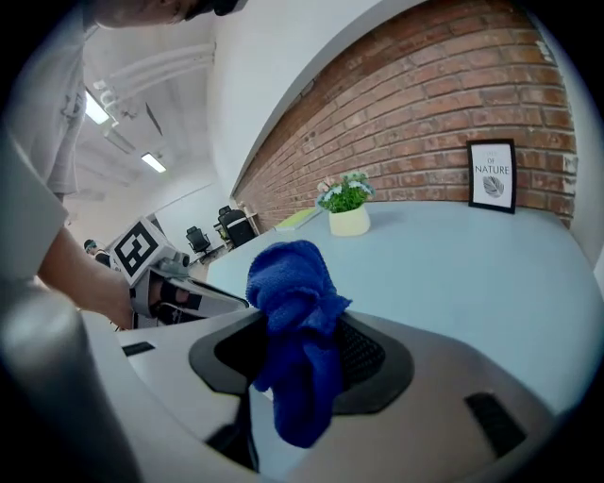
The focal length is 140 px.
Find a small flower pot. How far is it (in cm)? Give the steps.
Location: (349, 224)
Endpoints: (331, 226), (369, 218)
Size in pixels = √((369 - 331)² + (226 - 218)²) = 39 px
Physical size ≈ 12.1 cm
Depth = focal length · physical size / size in pixels = 140 · 12.1 / 39 = 43.4 cm
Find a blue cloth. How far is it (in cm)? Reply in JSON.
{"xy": [290, 286], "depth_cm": 9.0}
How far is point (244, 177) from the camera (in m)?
2.255
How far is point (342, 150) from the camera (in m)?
0.635
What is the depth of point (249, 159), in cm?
147.1
